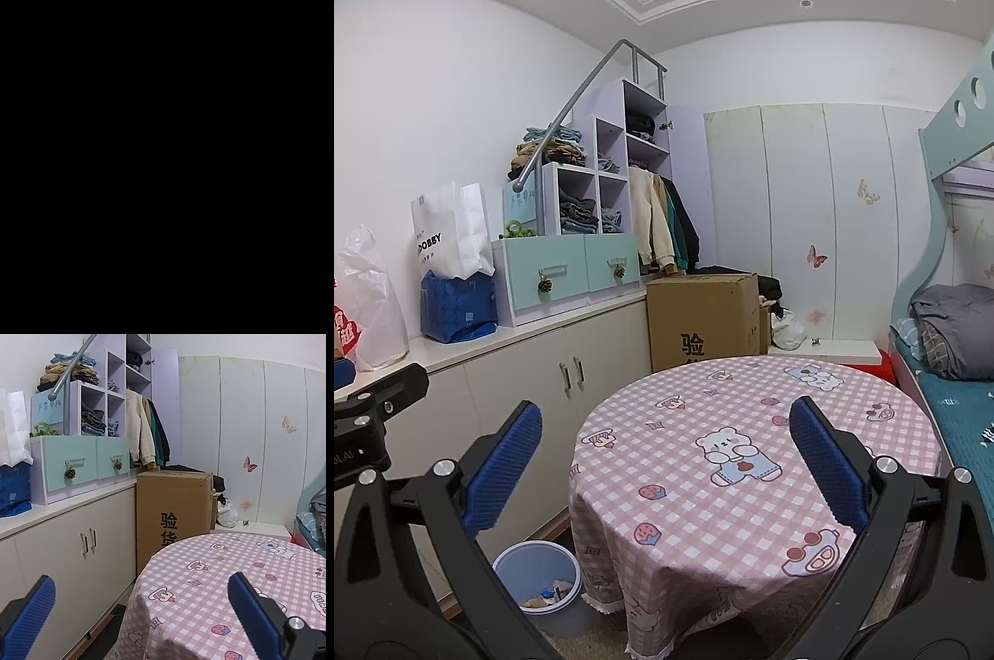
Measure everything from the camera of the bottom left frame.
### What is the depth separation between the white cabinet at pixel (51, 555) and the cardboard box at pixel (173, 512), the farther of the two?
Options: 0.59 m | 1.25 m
0.59 m

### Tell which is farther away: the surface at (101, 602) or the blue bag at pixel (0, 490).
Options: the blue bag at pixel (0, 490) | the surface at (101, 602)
the surface at (101, 602)

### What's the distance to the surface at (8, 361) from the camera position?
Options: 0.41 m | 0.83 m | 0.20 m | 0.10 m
0.83 m

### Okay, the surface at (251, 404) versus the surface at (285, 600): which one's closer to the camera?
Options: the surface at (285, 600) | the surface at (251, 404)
the surface at (285, 600)

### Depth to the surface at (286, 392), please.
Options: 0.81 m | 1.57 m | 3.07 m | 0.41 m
1.57 m

